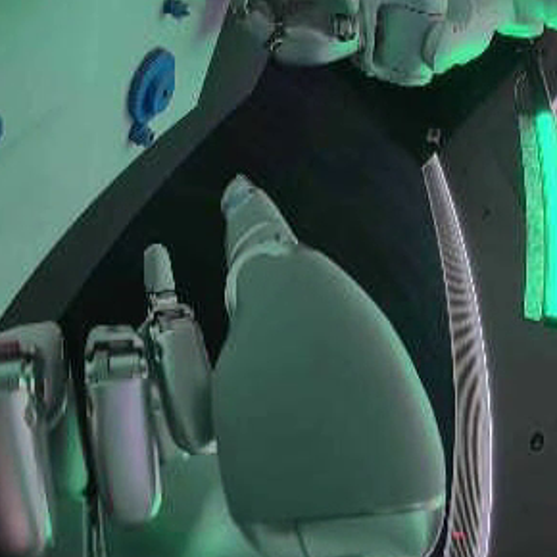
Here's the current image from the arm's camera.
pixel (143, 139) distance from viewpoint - 8 in
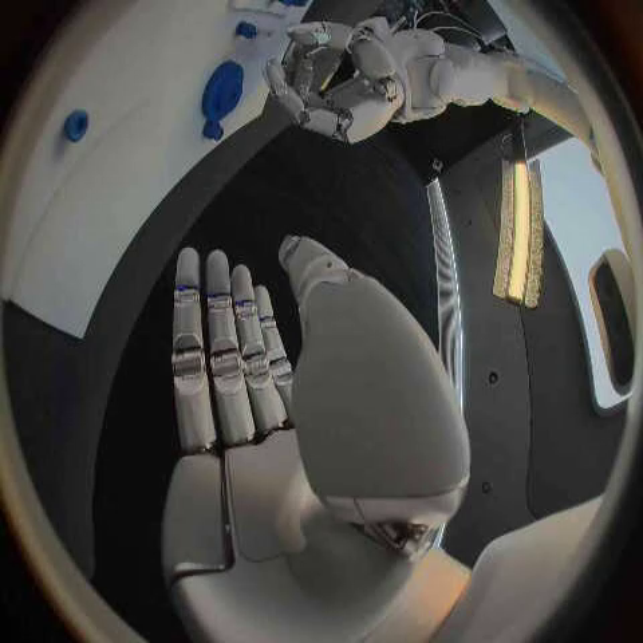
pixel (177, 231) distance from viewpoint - 9 in
